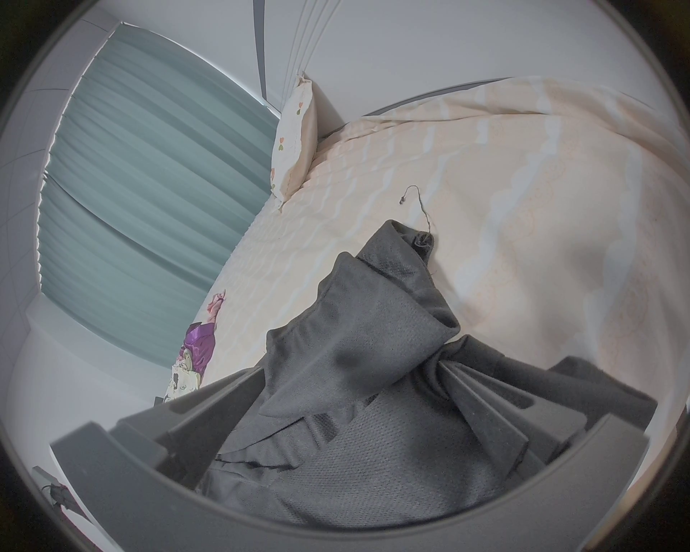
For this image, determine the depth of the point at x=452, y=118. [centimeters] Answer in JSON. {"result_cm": 18.7}
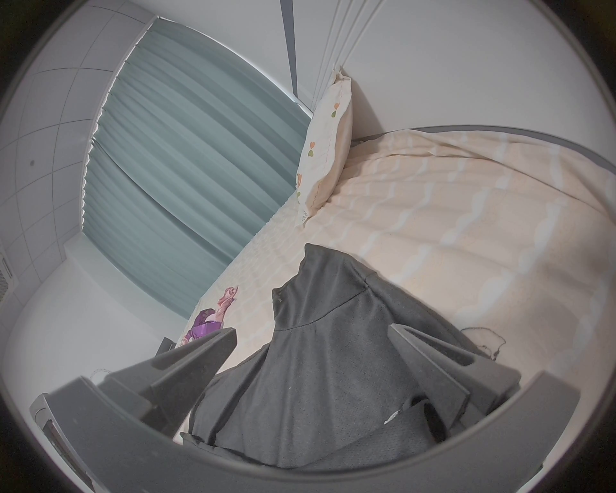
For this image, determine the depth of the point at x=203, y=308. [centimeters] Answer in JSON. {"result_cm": 102.9}
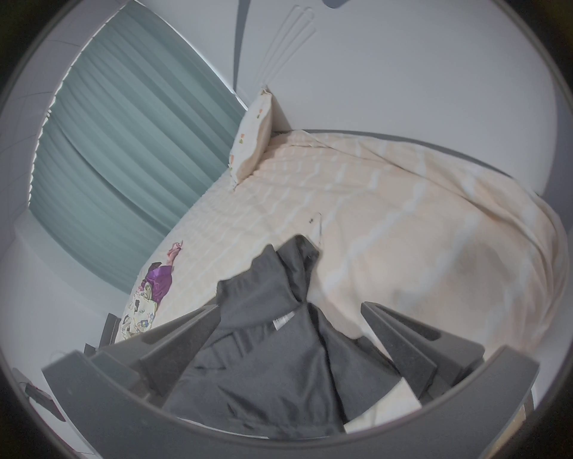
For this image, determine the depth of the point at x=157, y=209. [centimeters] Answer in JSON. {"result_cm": 140.0}
